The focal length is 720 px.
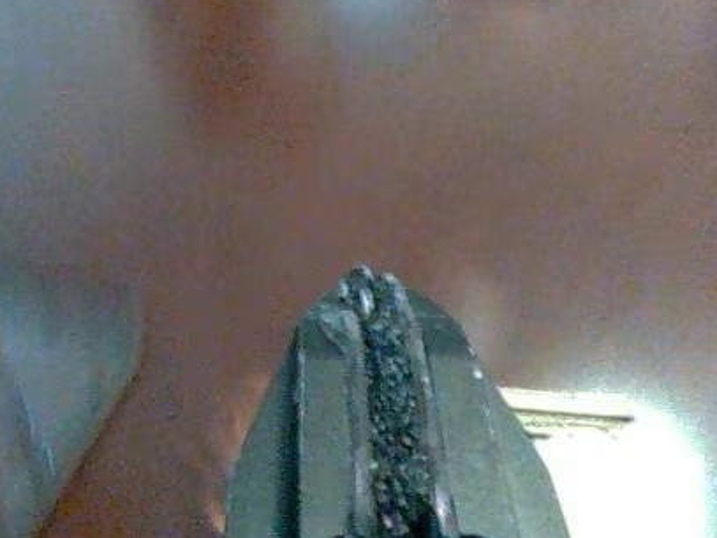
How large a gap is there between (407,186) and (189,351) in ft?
0.35

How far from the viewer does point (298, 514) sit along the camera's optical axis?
7.0 cm

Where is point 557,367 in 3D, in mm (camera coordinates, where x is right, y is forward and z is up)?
(55, 209, -27)

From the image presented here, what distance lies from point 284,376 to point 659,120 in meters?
0.26

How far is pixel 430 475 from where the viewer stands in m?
0.07

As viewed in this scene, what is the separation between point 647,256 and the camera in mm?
242

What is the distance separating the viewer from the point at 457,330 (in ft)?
0.32

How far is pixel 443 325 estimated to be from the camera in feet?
0.32

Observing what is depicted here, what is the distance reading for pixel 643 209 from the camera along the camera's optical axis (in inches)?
10.26

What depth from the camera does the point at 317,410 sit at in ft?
0.26

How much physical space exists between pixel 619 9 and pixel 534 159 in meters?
0.15

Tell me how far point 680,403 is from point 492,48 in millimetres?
205

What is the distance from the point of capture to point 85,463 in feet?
0.59

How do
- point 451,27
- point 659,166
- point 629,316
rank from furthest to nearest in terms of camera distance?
point 451,27 > point 659,166 > point 629,316

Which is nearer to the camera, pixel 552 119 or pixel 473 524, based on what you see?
pixel 473 524

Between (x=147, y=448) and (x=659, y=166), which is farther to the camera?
(x=659, y=166)

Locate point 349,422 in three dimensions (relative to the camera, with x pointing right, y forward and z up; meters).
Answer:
(-0.001, 0.079, -0.016)

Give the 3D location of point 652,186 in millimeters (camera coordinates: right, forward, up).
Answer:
(106, 270, 31)

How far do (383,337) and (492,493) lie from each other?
0.95 inches

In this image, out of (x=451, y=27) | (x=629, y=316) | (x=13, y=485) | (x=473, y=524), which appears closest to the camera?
(x=473, y=524)

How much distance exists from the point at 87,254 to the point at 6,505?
9.1 cm

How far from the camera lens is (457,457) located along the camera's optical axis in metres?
0.08

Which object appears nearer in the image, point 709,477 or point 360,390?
point 360,390
